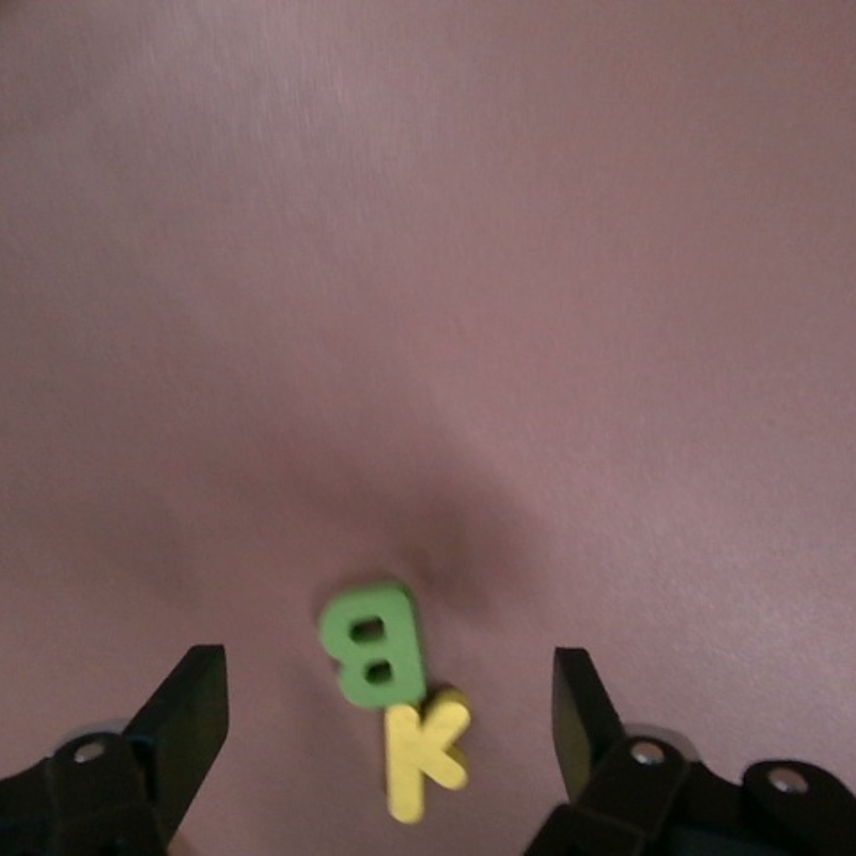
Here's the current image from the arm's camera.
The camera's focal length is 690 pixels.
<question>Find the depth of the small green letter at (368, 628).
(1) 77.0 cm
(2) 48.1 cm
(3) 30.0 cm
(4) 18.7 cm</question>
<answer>(4)</answer>
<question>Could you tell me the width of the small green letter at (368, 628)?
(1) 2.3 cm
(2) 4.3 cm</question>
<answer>(1)</answer>
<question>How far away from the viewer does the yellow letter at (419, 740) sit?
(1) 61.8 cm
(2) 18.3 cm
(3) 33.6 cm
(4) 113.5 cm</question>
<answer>(2)</answer>
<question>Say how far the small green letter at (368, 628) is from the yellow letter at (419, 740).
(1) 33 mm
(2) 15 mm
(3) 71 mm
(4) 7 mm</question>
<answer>(1)</answer>
